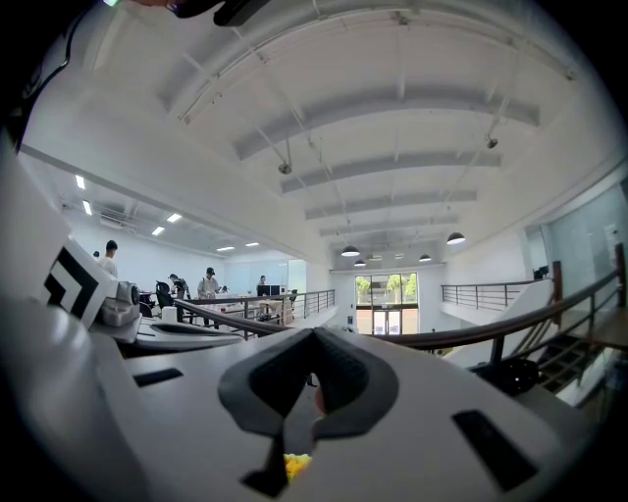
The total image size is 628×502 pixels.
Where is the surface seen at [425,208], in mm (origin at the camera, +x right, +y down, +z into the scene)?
(3743, -1499, 4187)

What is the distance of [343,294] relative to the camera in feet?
23.51

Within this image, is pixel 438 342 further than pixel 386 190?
No

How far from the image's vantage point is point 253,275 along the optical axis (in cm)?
555.5

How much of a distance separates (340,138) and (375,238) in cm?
479.1

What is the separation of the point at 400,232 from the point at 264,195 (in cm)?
552.4

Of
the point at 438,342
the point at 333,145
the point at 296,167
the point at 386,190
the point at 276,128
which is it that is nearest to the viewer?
the point at 438,342

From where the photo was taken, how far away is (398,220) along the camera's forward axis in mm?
5166

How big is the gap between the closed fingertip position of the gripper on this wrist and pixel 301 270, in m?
5.62

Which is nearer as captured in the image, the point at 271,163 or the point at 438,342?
the point at 438,342

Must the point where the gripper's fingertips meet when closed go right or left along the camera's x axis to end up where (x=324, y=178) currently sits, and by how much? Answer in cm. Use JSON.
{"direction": "right", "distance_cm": 26.7}

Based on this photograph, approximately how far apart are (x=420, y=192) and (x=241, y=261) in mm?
6863

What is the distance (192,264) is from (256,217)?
3.99 metres

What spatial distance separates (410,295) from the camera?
6.14 meters

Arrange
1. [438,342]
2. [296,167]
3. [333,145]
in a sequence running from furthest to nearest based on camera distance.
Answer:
1. [296,167]
2. [333,145]
3. [438,342]

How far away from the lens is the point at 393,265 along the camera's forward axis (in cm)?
646.6

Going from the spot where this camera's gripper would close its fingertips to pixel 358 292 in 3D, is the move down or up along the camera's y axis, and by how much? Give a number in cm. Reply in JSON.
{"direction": "down", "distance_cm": 188.8}

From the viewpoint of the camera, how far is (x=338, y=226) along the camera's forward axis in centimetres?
593.0

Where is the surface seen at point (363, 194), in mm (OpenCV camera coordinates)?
(1479, -1725, 4101)

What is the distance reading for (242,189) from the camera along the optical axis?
8.630 ft

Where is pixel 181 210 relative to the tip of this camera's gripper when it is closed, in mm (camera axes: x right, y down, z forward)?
(-1751, -624, 1451)

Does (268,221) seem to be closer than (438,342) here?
No

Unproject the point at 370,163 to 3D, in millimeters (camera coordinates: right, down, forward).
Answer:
(1281, -2020, 2929)

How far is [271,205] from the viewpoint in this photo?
3.49m

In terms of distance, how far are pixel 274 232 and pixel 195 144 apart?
2408mm

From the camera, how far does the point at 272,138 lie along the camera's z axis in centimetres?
205.5

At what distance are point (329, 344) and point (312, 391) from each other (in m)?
0.79
